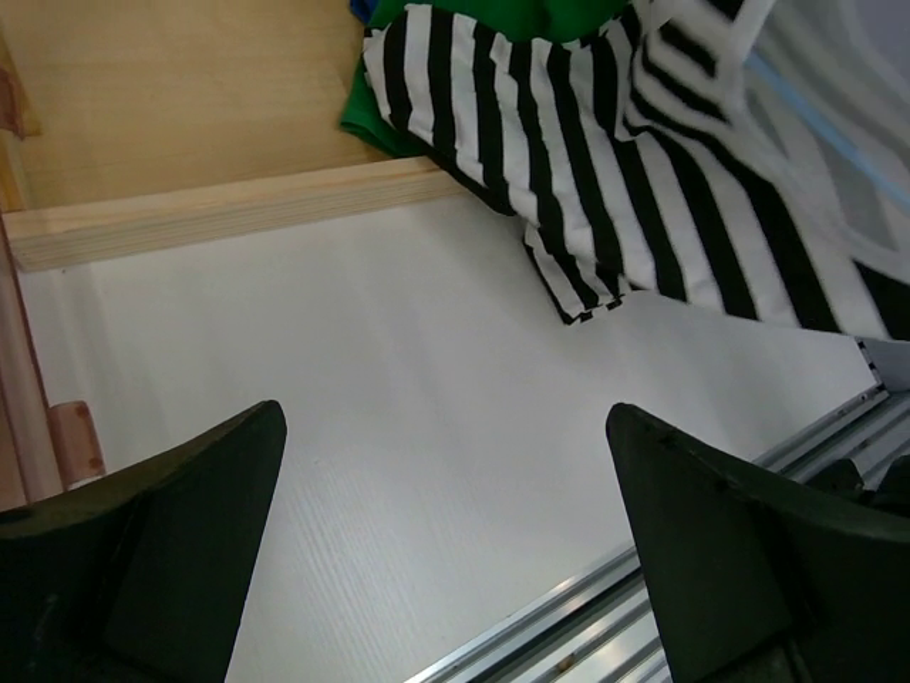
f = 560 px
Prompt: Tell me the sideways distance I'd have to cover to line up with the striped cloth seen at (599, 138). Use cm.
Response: Estimate: 10.9 cm to the right.

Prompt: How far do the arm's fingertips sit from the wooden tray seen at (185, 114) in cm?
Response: 39.6 cm away.

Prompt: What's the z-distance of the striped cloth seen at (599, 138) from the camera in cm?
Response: I'd estimate 42.2 cm.

